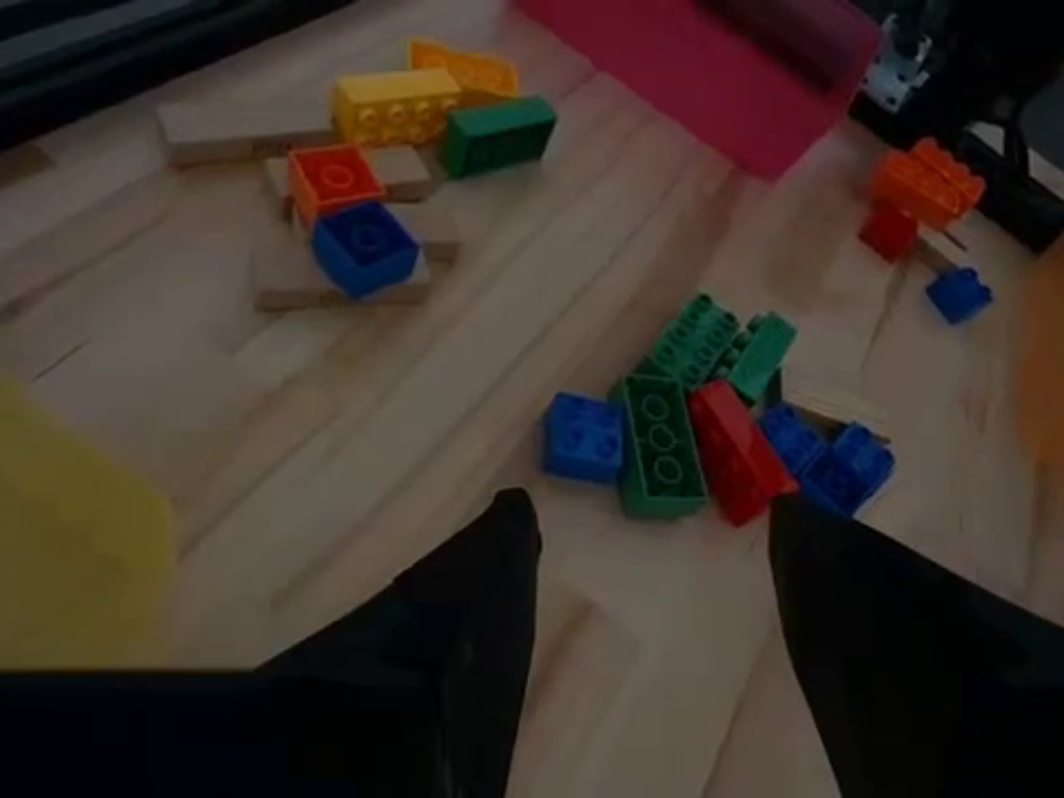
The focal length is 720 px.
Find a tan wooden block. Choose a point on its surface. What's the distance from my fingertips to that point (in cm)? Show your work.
Where the fingertips would meet: pixel (661, 531), depth ≈ 11.0 cm
Tan wooden block: pixel (213, 131), depth ≈ 33.0 cm
Ahead = object depth − fingertip depth = 33.0 − 11.0 = 22.0 cm
Right of the fingertips ≈ -18.7 cm
Down from the fingertips ≈ -14.6 cm
Straight-line distance = √(ahead² + right² + down²) = √(22.0² + (-18.7)² + (-14.6)²) = 32.4 cm
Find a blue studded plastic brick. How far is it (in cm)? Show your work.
Position in the image: (581, 455)
Edges: (544, 431), (622, 444)
Size in pixels = √((622 − 544)² + (444 − 431)²) = 79 px
True size ≈ 3.5 cm
Distance from the camera = focal length × true size ÷ size in pixels = 720 × 3.5 ÷ 79 = 31.9 cm
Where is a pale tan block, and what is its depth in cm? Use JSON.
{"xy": [291, 287], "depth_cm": 30.5}
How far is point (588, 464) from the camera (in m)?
0.312
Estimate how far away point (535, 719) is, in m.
0.266
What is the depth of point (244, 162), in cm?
34.4
